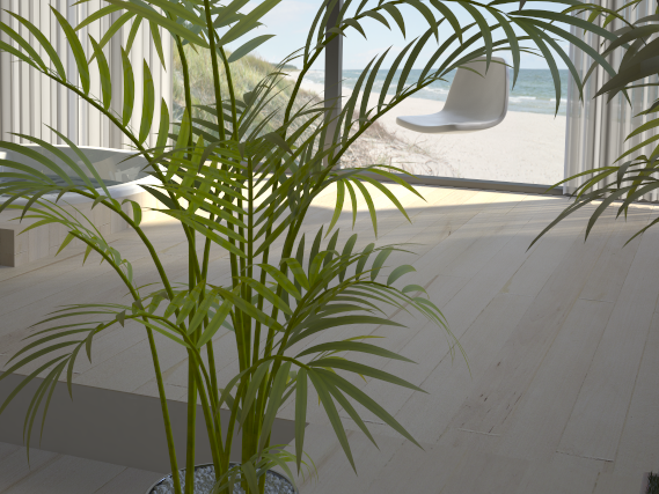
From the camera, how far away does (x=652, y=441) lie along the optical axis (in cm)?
216

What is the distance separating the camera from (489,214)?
4.45 metres

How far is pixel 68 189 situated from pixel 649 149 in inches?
153

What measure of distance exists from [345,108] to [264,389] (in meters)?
0.39

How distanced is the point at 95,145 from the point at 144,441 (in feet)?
11.8

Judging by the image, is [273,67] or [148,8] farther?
[273,67]

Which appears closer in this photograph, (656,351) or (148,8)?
(148,8)

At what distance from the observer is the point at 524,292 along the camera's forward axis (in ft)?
10.7

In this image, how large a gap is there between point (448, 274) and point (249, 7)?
12.0 meters

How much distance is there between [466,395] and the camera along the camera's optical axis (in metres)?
2.40

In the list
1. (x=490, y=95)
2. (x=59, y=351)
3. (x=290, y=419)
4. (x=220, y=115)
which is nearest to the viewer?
(x=220, y=115)

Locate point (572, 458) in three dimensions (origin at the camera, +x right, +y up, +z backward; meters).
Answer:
(0.48, -0.41, -2.08)

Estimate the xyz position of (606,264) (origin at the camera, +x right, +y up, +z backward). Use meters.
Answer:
(0.97, -0.06, -3.61)

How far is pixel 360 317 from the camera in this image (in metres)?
1.29

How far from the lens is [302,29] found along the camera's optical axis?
15.0 metres

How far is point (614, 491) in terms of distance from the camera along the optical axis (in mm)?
1944

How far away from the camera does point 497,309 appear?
306 centimetres

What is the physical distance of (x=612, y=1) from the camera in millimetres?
4517

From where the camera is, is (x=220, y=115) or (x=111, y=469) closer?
(x=220, y=115)

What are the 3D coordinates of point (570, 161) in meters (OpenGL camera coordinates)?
(1.13, 0.40, -4.78)

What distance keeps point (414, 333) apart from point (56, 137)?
11.7 ft

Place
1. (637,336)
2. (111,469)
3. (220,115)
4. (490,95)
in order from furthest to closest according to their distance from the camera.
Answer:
1. (490,95)
2. (637,336)
3. (111,469)
4. (220,115)

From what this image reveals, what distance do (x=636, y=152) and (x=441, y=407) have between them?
269 centimetres
